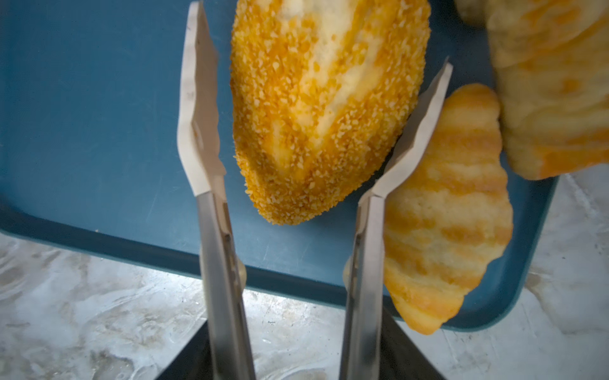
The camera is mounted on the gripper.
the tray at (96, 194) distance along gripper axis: 7 centimeters
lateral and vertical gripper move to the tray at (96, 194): left by 14 centimeters, then up by 2 centimeters
